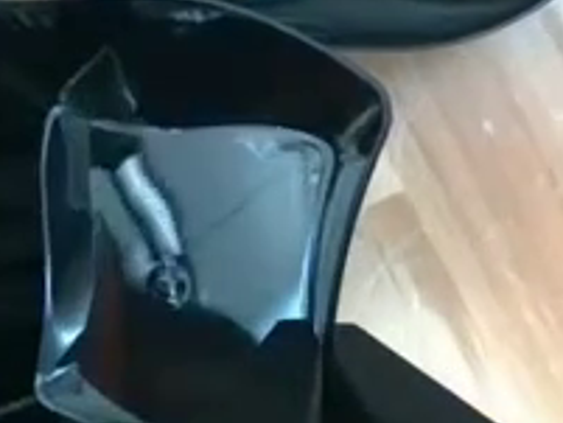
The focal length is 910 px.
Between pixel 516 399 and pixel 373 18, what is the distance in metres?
0.072

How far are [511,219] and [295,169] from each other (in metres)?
0.055

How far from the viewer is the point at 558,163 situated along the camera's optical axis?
0.156 m

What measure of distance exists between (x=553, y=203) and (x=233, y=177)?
0.065m

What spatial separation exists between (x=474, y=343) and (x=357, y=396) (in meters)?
0.081

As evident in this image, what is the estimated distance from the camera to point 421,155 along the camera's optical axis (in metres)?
0.157

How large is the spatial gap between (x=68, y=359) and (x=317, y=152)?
43 millimetres

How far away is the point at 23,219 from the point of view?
12.2 cm

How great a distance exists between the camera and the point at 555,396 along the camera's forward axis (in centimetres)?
16.2

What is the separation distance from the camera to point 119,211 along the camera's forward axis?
119 millimetres

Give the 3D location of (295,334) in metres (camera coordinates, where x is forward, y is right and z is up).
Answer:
(0.101, 0.001, -0.014)

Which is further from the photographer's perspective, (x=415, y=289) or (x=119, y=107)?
(x=415, y=289)

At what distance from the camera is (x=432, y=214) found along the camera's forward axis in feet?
0.519

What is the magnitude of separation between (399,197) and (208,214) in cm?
5.0

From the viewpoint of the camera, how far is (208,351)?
0.117 m

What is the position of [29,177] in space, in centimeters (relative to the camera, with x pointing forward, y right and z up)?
(12.2, -3.5, 0.5)

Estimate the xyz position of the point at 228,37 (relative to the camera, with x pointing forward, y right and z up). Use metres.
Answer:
(0.121, -0.007, 0.023)

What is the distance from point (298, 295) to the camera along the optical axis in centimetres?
11.6

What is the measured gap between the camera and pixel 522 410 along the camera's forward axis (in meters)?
0.163
